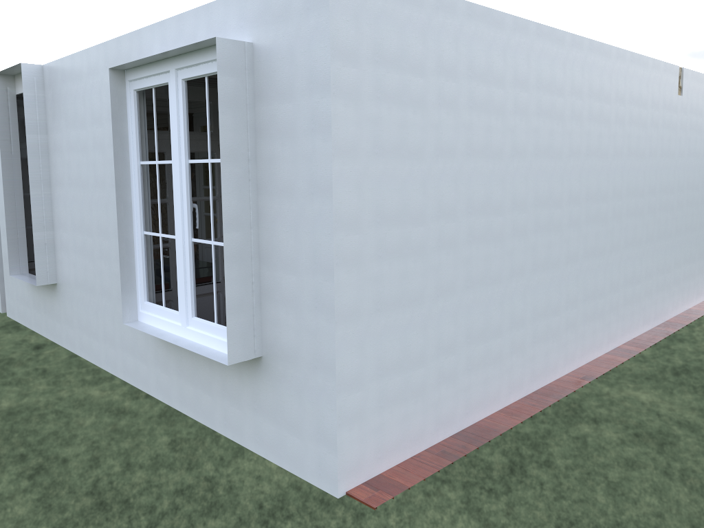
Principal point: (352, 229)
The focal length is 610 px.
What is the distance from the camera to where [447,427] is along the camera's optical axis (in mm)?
4256

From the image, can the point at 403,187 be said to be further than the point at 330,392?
Yes

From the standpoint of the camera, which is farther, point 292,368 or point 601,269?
point 601,269

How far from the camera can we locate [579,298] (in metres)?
5.61

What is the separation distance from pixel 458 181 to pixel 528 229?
1.03m

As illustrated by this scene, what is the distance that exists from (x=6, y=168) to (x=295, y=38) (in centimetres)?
514

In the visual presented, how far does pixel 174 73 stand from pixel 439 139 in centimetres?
187

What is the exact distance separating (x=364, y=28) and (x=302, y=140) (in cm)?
72

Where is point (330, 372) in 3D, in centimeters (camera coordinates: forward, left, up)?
(349, 12, -82)

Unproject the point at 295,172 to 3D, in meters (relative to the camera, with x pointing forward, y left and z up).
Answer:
(3.56, 0.33, 0.34)

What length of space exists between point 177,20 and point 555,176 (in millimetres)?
3228

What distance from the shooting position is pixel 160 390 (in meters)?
5.05

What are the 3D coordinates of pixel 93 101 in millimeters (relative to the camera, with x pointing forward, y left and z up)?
(5514, 2339, 1165)

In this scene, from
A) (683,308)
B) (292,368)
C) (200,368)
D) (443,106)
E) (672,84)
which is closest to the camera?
(292,368)

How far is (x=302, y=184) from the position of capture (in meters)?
3.52

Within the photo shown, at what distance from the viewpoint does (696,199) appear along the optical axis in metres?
7.82

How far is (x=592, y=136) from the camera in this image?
5580 mm

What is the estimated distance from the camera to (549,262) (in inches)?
203

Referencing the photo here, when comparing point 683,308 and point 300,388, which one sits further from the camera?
point 683,308

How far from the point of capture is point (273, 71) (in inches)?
143

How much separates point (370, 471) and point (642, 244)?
14.4 ft

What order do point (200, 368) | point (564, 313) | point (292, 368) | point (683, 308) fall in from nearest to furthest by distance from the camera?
1. point (292, 368)
2. point (200, 368)
3. point (564, 313)
4. point (683, 308)

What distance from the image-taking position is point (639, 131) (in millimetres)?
6335
